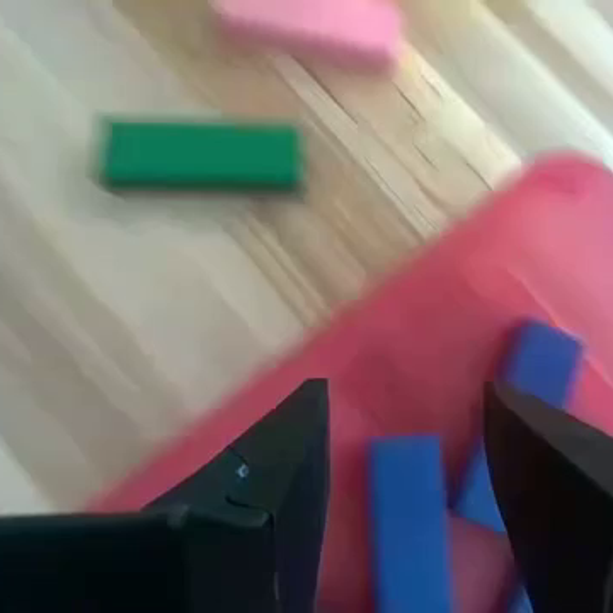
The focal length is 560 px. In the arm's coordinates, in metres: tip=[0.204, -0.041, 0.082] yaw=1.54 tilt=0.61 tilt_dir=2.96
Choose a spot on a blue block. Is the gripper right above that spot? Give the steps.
Blue block: at (409, 496)
Going straight down, the gripper lands at: (368, 421)
Gap right in the image ≈ 0.012 m
Gap up in the image ≈ -0.025 m
Image right, in the arm's axes = (cos(yaw), sin(yaw)) = (cos(1.54), sin(1.54)) = (0.031, 1.000)
Image up, in the arm's axes = (-sin(yaw), cos(yaw)) = (-1.000, 0.031)
Move = gap right * image right + gap up * image up = 0.012 * (0.031, 1.000) + (-0.025) * (-1.000, 0.031) = (0.025, 0.011) m
Target = tip + move = (0.204, -0.041) + (0.025, 0.011) = (0.229, -0.030) m
Length of the move = sqrt(0.025^2 + 0.011^2) = 0.027 m
Lined up (within 0.02 m)? 0.027 >= 0.02, so no
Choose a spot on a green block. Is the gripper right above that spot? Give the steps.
Green block: at (189, 155)
Going straight down, the gripper lands at: (368, 421)
Gap right in the image ≈ -0.068 m
Gap up in the image ≈ 0.094 m
Image right, in the arm's axes = (cos(yaw), sin(yaw)) = (cos(1.54), sin(1.54)) = (0.031, 1.000)
Image up, in the arm's axes = (-sin(yaw), cos(yaw)) = (-1.000, 0.031)
Move = gap right * image right + gap up * image up = -0.068 * (0.031, 1.000) + 0.094 * (-1.000, 0.031) = (-0.096, -0.065) m
Target = tip + move = (0.204, -0.041) + (-0.096, -0.065) = (0.108, -0.106) m
Length of the move = sqrt((-0.096)^2 + (-0.065)^2) = 0.116 m
Lined up (within 0.02 m)? 0.116 >= 0.02, so no
